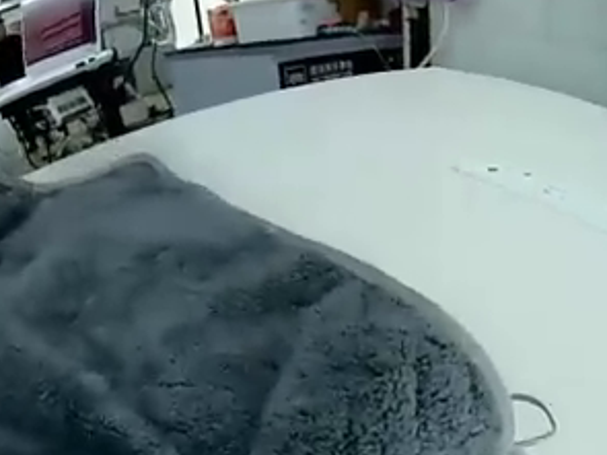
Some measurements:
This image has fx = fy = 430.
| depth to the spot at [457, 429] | 105 millimeters |
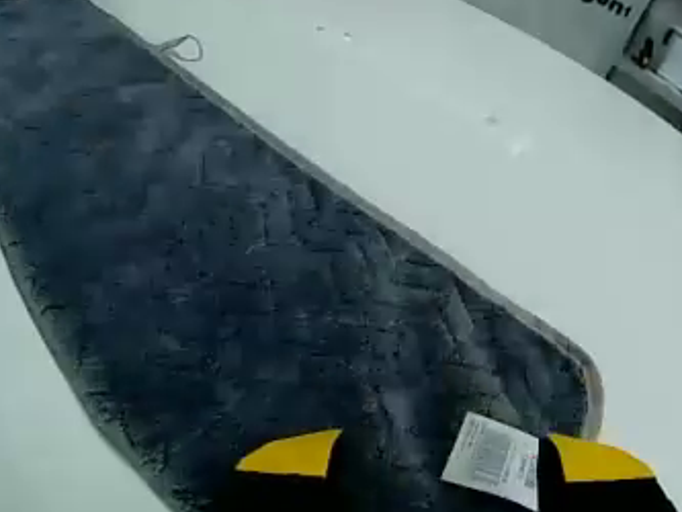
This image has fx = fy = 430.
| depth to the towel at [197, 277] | 180 millimeters |
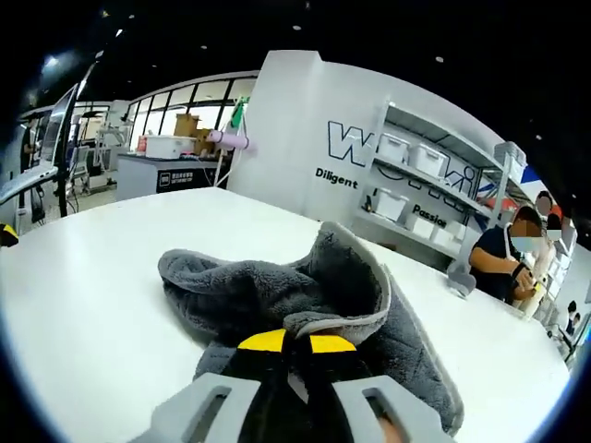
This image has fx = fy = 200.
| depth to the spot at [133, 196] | 1668 millimeters |
